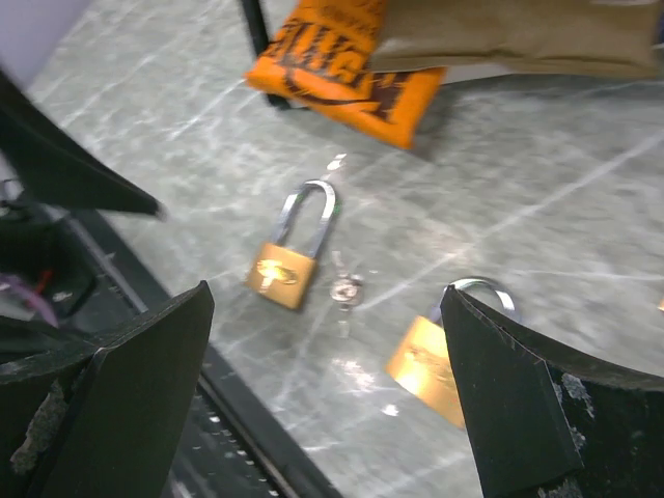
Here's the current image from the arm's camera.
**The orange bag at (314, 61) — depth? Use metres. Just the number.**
0.330

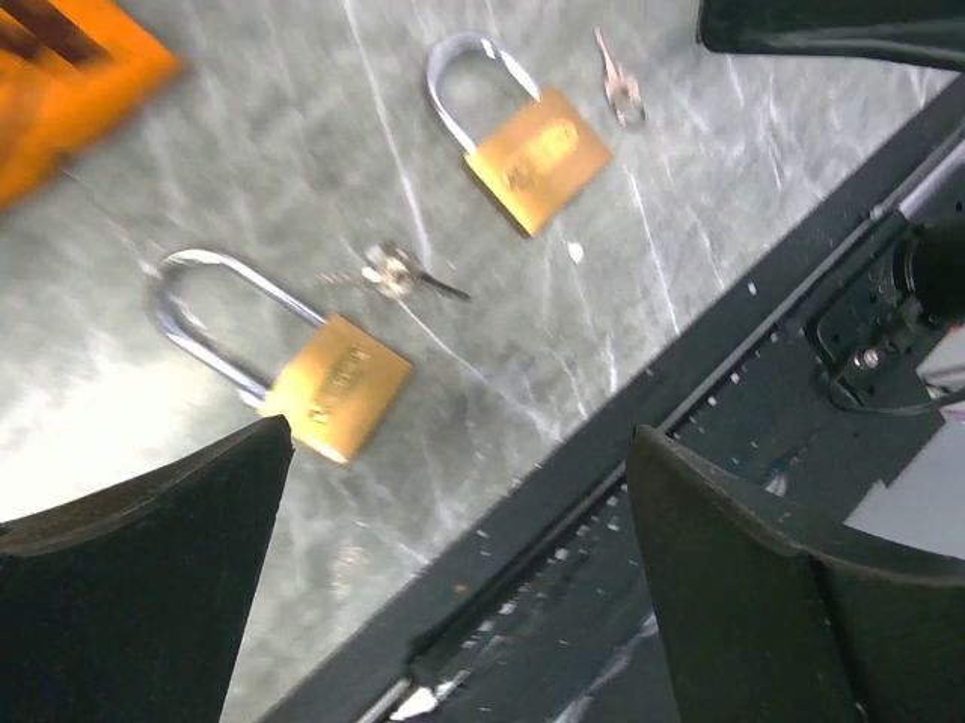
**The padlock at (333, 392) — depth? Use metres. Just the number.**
0.263

